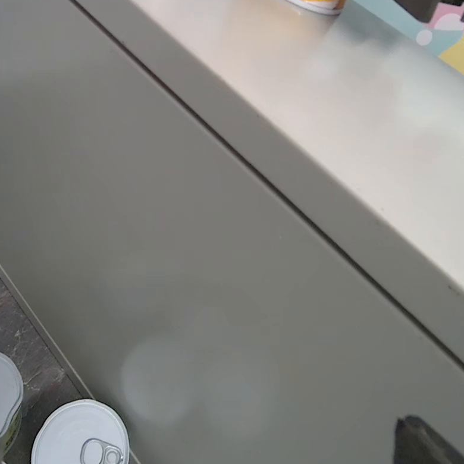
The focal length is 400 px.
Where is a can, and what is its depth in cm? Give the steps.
Location: (79, 457)
Opposite edges: (31, 459), (128, 459)
Apparent size = 128 − 31 = 97 px
Physical size ≈ 7.4 cm
Depth = focal length × physical size ÷ apparent size = 400 × 7.4 ÷ 97 = 30.5 cm
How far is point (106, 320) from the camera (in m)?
0.30
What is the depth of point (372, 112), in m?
0.18
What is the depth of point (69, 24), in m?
0.20
